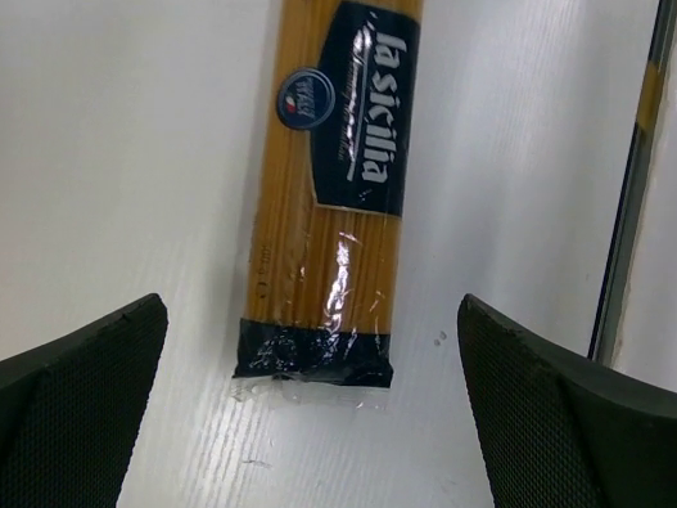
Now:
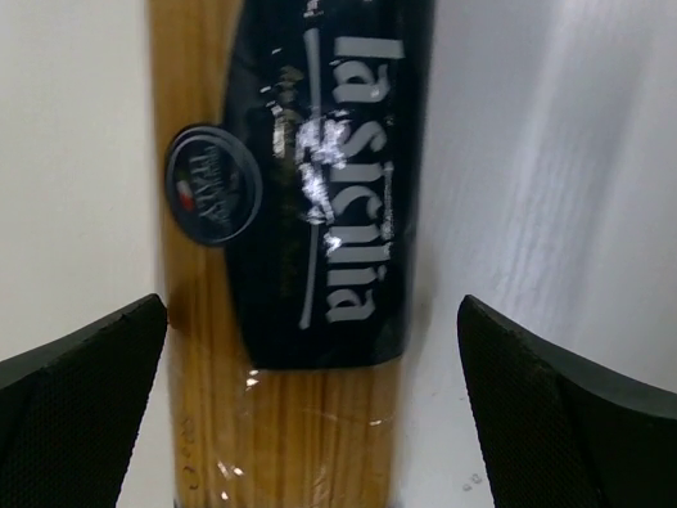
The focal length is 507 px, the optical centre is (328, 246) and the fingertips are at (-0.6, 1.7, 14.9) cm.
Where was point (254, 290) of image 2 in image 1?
[324, 154]
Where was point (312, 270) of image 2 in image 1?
[356, 146]
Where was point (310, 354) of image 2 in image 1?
[350, 197]
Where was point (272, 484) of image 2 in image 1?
[318, 288]
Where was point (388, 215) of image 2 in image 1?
[396, 127]
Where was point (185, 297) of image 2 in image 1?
[279, 162]
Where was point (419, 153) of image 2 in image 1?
[411, 102]
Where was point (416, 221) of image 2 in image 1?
[409, 141]
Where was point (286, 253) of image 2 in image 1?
[343, 134]
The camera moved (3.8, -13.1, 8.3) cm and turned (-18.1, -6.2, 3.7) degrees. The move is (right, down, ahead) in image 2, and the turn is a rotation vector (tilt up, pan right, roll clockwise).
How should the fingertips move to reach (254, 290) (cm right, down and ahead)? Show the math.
Match in image 1: (324, 154)
Lens distortion: small
Corrected for the turn = (324, 154) rotated by (18.1, 6.2, -3.7) degrees = (370, -30)
Parallax in y = -30 − 290 = -320 px
Pixels from centre = -30 − 246 = -276 px
Depth = (focal length × move down − pixels from centre × move ahead) / parallax = (507 × (-13.1) − (-276) × 8.3) / (-320) = (-6641.7 − (-2290.8)) / (-320) = -4350.9 / (-320) = 13.6 cm
Right of the camera = (x − centre x) × depth / focal length = (254 − 328) × 13.6 / 507 = -2.0 cm
Down from the camera = (y − centre y) × depth / focal length = (290 − 246) × 13.6 / 507 = 1.2 cm
From the fingertips = (right, down, depth) − fingertips = (-2.0, 1.2, 13.6) − (-0.6, 1.7, 14.9) = (-1.4, -0.5, -1.3) cm
Between the fingers? maybe
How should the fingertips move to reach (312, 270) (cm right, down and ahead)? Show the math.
Match in image 1: (356, 146)
Lens distortion: small
Corrected for the turn = (356, 146) rotated by (18.1, 6.2, -3.7) degrees = (406, -44)
Parallax in y = -44 − 270 = -314 px
Pixels from centre = -44 − 246 = -290 px
Depth = (focal length × move down − pixels from centre × move ahead) / parallax = (507 × (-13.1) − (-290) × 8.3) / (-314) = (-6641.7 − (-2407)) / (-314) = -4234.7 / (-314) = 13.5 cm
Right of the camera = (x − centre x) × depth / focal length = (312 − 328) × 13.5 / 507 = -0.4 cm
Down from the camera = (y − centre y) × depth / focal length = (270 − 246) × 13.5 / 507 = 0.6 cm
From the fingertips = (right, down, depth) − fingertips = (-0.4, 0.6, 13.5) − (-0.6, 1.7, 14.9) = (0.2, -1.1, -1.4) cm
Between the fingers? maybe
